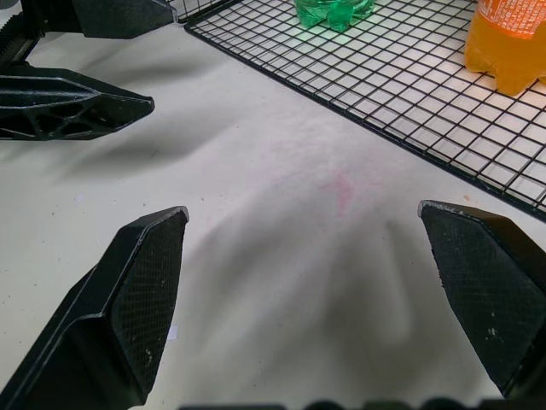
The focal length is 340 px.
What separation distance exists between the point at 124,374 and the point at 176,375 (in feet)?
0.202

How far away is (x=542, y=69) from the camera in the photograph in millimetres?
162

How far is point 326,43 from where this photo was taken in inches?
9.53

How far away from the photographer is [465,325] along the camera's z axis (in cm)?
8.0

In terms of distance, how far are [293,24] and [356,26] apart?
0.050 metres

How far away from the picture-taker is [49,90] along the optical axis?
0.142m

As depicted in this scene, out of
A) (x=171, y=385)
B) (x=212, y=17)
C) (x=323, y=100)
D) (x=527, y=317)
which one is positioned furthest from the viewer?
(x=212, y=17)

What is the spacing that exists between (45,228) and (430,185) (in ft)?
0.628

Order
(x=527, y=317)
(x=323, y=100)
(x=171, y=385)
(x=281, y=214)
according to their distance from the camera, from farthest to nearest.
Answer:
(x=323, y=100), (x=281, y=214), (x=171, y=385), (x=527, y=317)

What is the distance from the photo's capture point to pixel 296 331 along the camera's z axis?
0.122 meters

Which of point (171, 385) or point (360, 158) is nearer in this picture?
point (171, 385)

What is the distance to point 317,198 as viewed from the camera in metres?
0.159

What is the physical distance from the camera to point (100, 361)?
0.200 feet

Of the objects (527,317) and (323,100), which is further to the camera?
(323,100)

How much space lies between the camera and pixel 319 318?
0.124 meters

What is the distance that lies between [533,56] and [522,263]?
148 mm

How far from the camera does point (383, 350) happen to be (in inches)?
4.46

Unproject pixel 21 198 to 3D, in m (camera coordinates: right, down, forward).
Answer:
(-0.140, -0.004, 0.189)

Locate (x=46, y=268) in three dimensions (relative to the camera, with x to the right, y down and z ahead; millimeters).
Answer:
(-105, 30, 158)

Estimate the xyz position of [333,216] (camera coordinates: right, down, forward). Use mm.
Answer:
(29, 5, 151)

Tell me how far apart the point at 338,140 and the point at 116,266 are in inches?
5.55

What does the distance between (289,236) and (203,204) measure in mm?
48

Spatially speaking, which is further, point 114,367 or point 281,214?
point 281,214
